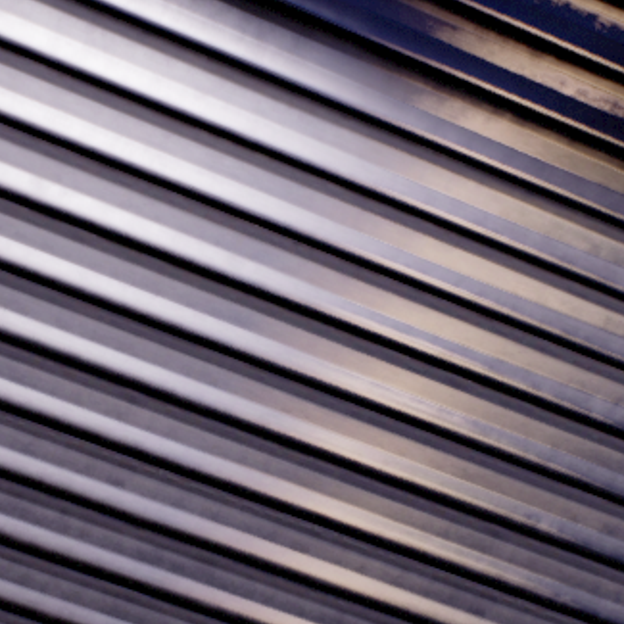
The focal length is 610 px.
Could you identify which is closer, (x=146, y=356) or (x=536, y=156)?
(x=146, y=356)

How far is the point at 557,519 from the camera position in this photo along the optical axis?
4.63 feet

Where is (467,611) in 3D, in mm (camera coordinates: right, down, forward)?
(337, 672, 1374)

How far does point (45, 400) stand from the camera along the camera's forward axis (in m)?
1.20

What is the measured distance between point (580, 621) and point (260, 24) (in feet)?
4.79

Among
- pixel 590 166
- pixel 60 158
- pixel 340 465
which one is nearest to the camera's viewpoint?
pixel 60 158

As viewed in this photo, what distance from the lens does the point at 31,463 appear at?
119 centimetres

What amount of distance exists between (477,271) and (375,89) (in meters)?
0.43

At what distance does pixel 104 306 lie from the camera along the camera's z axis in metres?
1.22

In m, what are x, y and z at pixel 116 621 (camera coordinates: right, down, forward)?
(-0.42, 0.67, 1.23)

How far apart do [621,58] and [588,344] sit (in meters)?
0.59

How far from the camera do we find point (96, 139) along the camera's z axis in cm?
122

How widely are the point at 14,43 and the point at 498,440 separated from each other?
1.29 metres

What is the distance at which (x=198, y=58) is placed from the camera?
1.26 m

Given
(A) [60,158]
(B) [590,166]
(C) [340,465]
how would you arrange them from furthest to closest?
(B) [590,166]
(C) [340,465]
(A) [60,158]

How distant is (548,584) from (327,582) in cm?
50

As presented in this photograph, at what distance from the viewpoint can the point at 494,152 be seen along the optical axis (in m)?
1.38

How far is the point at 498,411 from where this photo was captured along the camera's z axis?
4.54 feet

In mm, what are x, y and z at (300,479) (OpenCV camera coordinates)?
(-31, 364, 1302)

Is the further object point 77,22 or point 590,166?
point 590,166

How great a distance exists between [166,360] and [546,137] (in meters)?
0.91

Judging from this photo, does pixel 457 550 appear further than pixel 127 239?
Yes

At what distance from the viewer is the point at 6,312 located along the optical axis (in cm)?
118
